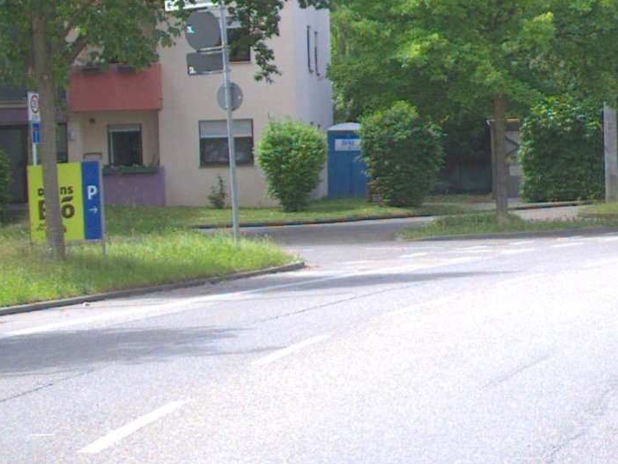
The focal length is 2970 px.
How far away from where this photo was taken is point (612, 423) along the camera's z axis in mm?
16639

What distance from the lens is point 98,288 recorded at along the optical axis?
3469 cm

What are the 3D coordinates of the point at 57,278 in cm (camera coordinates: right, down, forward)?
(-291, 53, 3474)

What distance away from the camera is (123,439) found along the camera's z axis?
16.0 meters

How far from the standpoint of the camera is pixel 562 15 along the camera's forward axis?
60050 millimetres

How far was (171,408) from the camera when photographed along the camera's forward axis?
17.7 meters

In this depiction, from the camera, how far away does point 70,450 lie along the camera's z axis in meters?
15.4

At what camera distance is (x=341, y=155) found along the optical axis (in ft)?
249

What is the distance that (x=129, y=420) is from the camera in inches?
675

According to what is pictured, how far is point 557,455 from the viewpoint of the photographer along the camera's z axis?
48.6 feet
